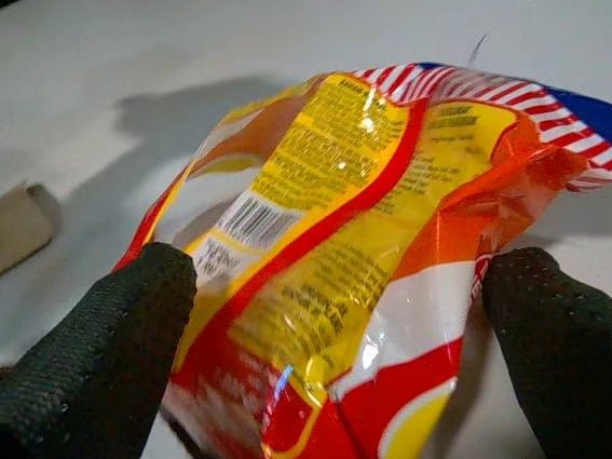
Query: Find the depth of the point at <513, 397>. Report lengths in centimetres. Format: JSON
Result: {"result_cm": 9.4}
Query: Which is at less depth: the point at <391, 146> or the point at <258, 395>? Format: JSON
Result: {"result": "point at <258, 395>"}
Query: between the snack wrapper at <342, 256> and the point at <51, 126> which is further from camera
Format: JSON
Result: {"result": "point at <51, 126>"}
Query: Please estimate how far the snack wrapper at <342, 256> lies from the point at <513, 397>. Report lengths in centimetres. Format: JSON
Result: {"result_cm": 4.9}
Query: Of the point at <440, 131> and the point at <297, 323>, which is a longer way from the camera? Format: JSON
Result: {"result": "point at <440, 131>"}
